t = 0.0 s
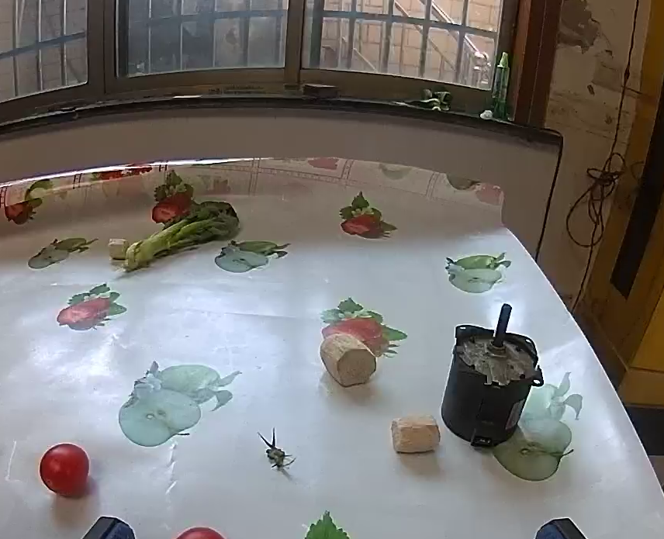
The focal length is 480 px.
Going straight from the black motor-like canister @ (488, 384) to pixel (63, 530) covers 27.4 cm.
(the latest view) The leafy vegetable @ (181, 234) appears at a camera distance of 55.5 cm.
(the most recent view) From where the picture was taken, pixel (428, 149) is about 131.1 cm away.
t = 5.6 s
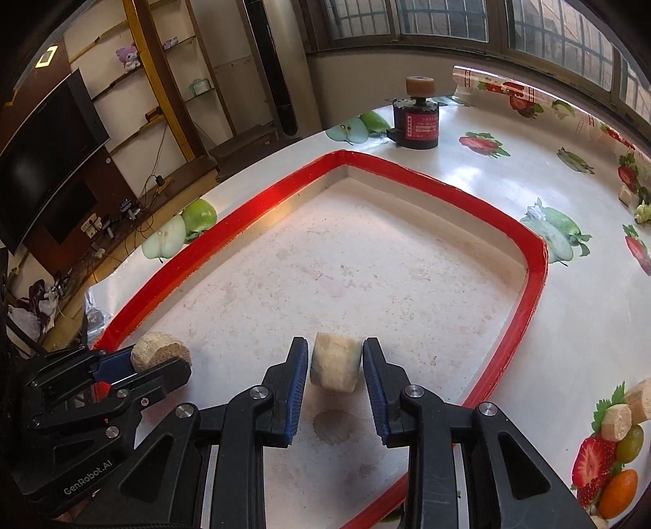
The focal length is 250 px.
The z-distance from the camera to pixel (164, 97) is 106.9 cm.
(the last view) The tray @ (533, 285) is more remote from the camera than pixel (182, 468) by 7.3 cm.
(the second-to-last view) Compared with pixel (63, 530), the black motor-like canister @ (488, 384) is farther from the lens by 6.6 cm.
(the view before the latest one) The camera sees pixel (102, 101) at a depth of 135.0 cm.
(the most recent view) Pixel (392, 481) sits 9.0 cm from the camera.
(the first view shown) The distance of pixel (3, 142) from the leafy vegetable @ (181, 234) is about 129.0 cm.
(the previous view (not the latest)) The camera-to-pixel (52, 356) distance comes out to 36.2 cm.
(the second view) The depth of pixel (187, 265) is 17.5 cm.
